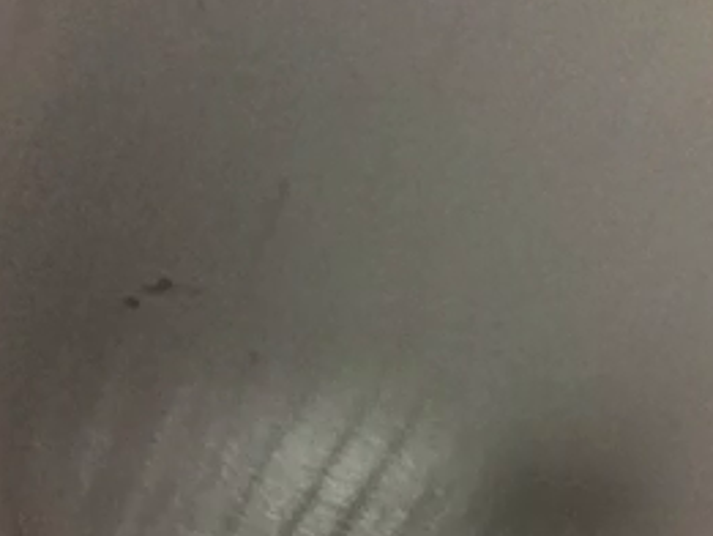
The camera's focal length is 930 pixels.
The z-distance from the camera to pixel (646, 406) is 0.079m.
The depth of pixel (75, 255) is 0.078m.
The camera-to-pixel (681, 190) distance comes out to 0.071m.
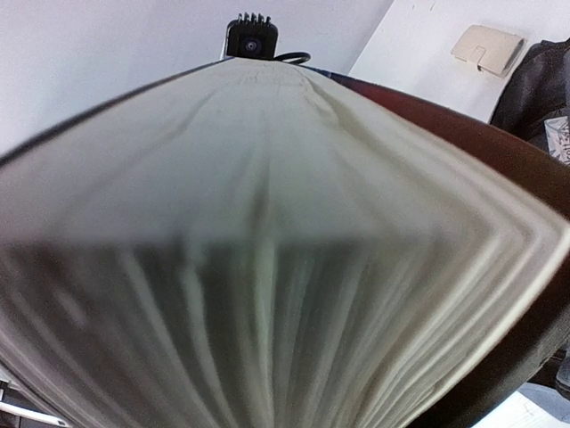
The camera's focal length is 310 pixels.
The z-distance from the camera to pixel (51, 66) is 0.512m.
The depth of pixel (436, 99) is 0.428m.
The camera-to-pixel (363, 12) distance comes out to 0.602m.
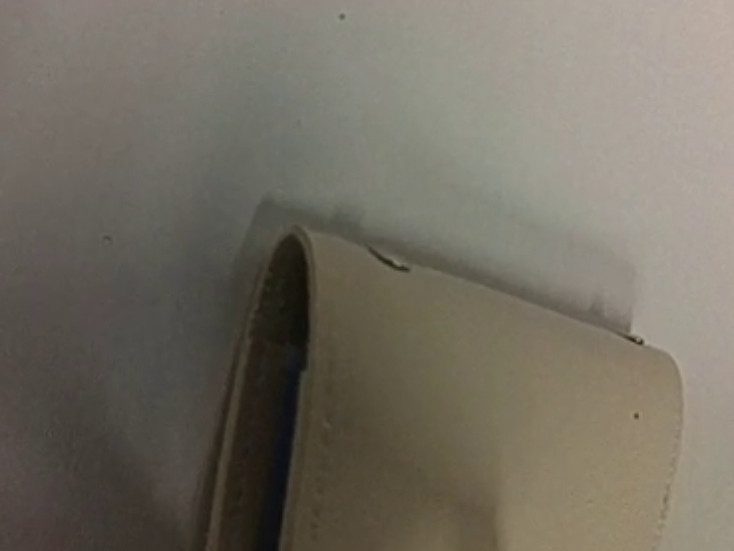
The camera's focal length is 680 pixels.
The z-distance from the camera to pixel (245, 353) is 0.100m.
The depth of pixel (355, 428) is 0.088m.
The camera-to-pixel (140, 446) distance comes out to 0.093m.
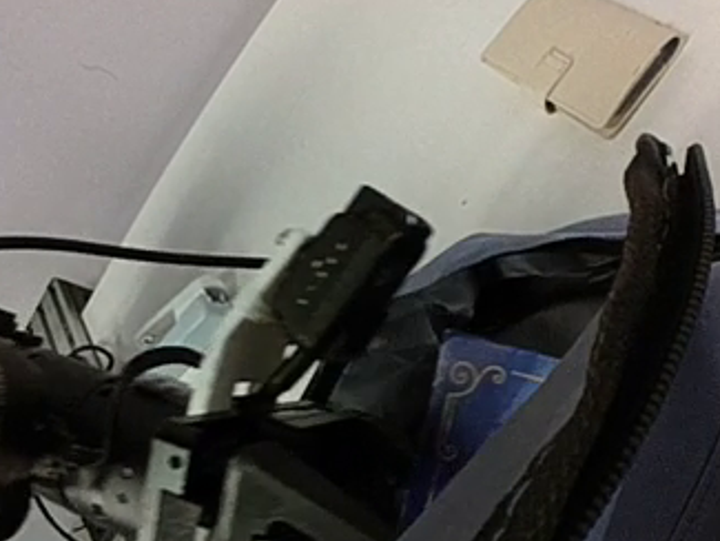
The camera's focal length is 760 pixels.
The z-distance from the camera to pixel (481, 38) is 0.506m.
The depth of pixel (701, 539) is 0.256m.
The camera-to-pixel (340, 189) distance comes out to 0.555m.
